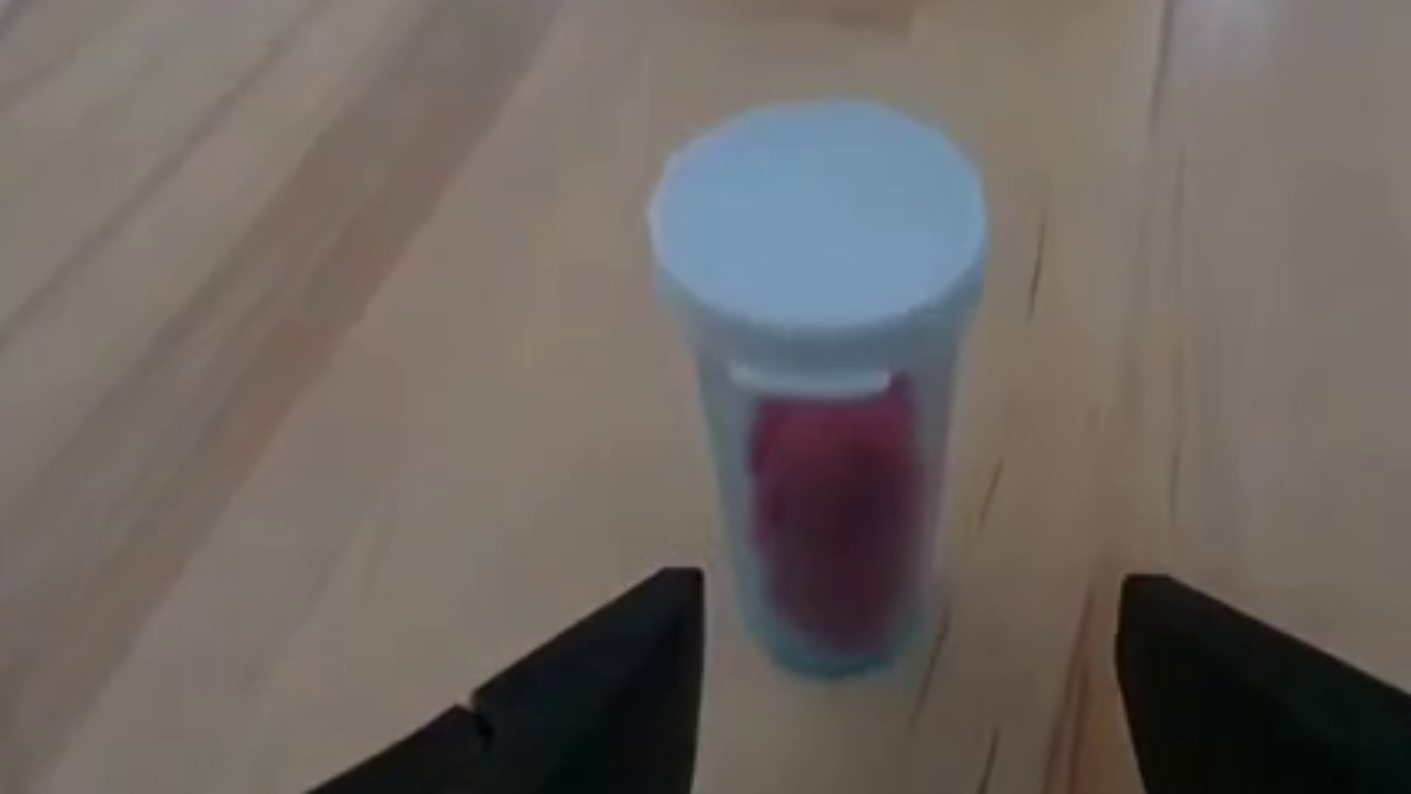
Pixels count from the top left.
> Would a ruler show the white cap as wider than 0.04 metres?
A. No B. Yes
A.
